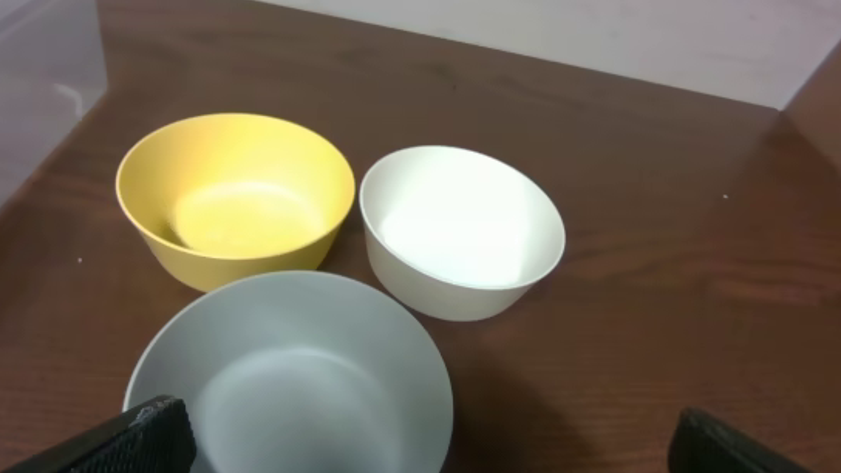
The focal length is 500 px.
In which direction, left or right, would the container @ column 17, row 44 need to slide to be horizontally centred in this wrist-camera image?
Right.

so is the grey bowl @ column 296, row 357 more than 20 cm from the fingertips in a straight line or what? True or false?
False.

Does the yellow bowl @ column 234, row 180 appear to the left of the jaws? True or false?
True.

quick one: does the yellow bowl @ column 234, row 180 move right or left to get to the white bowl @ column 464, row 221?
Right.

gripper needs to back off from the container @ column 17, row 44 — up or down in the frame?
Down.

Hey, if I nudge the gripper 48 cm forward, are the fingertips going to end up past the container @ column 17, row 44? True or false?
True.

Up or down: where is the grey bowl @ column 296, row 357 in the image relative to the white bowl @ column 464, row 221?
Down.

